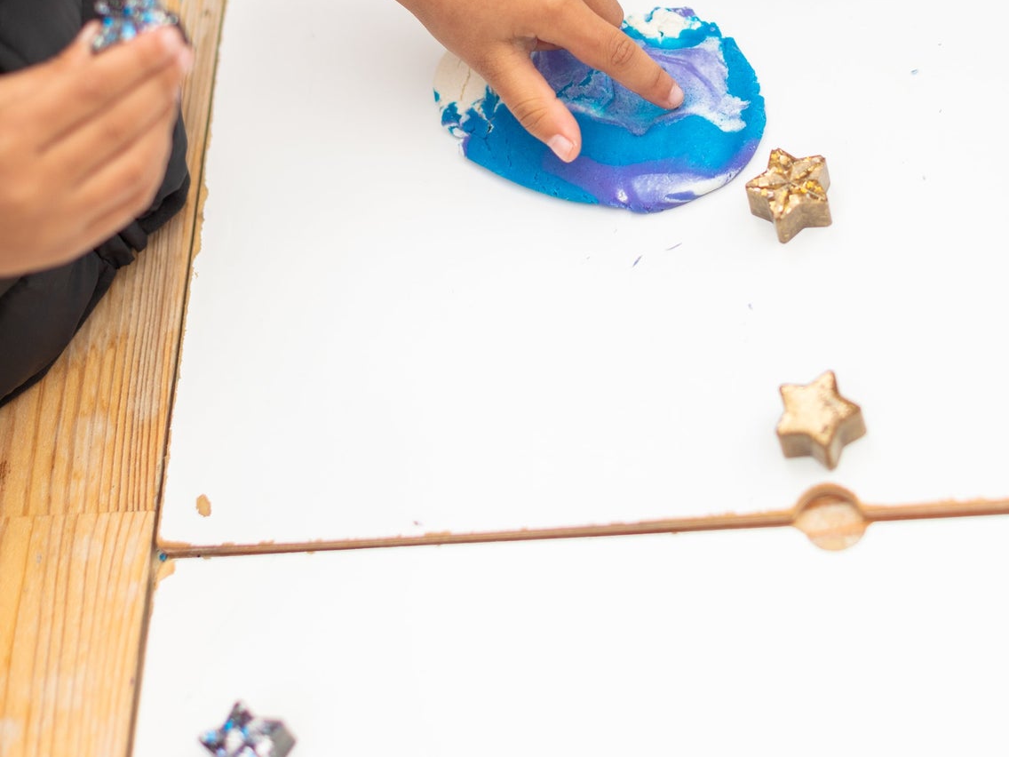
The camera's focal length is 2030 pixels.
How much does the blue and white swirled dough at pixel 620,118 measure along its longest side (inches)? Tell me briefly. 4.2 inches or so.
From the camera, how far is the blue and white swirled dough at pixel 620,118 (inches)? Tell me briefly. 27.7 inches from the camera.
